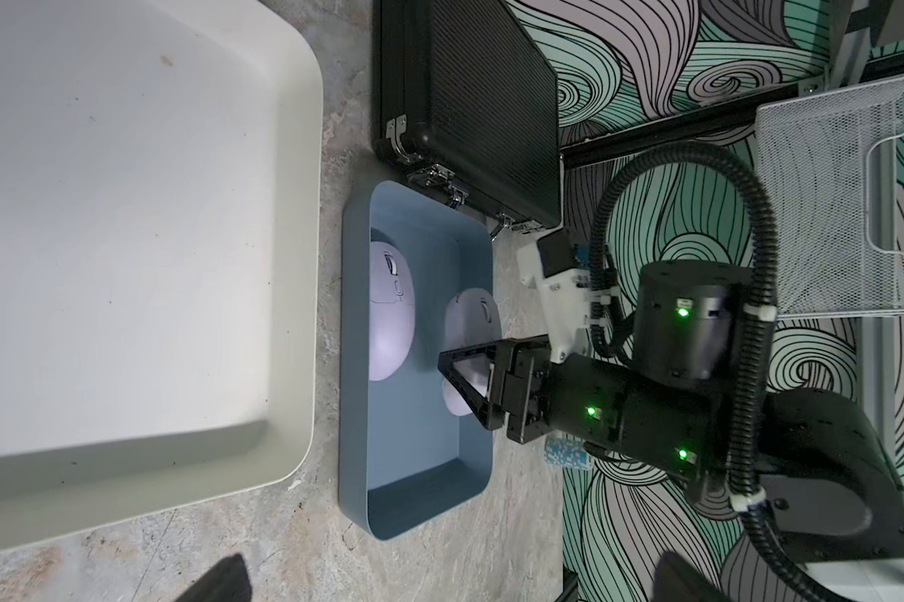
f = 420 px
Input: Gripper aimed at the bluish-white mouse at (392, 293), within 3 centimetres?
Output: No.
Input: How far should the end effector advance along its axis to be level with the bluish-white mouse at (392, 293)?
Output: About 0.255 metres, forward only.
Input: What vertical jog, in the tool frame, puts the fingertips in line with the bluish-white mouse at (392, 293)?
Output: It's 0.043 metres down in the gripper's frame.
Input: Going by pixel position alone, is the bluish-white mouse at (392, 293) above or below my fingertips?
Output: The bluish-white mouse at (392, 293) appears above the fingertips in the picture.
